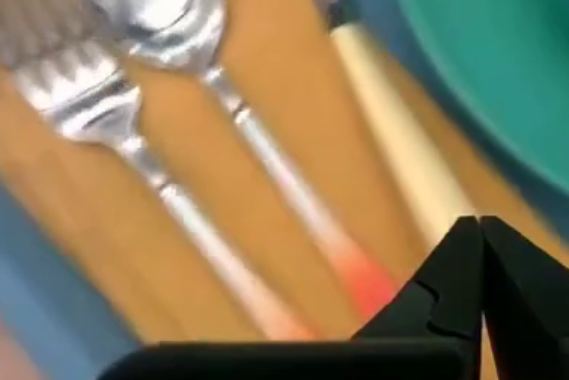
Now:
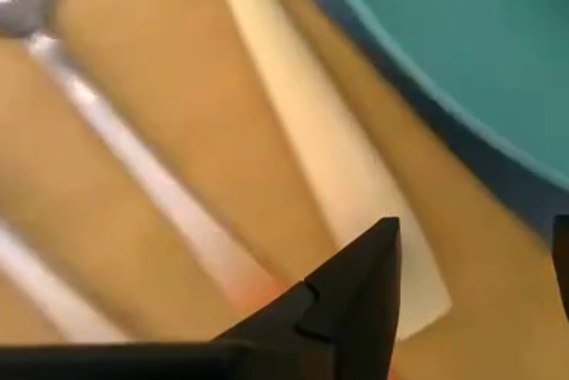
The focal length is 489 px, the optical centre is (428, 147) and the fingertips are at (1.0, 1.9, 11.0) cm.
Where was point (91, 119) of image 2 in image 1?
[243, 131]
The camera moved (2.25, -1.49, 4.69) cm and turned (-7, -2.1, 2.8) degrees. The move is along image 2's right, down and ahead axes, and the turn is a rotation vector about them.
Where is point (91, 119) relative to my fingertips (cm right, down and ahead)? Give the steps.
Same point in image 1: (243, 131)
Lens distortion: small
Without the rotation = (243, 131) rotated by (7, 2.1, -2.8) degrees = (259, 80)
Parallax in x = 259 − 91 = 168 px
Pixels from centre = 259 − 428 = -169 px
Depth = (focal length × move right − pixels from centre × move ahead) ÷ parallax = (489 × 2.25 − (-169) × 4.69) ÷ 168 = (1100.25 − (-792.61)) ÷ 168 = 1892.86 ÷ 168 = 11.3 cm
Right of the camera = (x − centre x) × depth ÷ focal length = (91 − 428) × 11.3 ÷ 489 = -7.8 cm
Down from the camera = (y − centre y) × depth ÷ focal length = (119 − 147) × 11.3 ÷ 489 = -0.6 cm
From the fingertips = (right, down, depth) − fingertips = (-7.8, -0.6, 11.3) − (1.0, 1.9, 11.0) = (-8.8, -2.5, 0.3) cm
Between the fingers? no
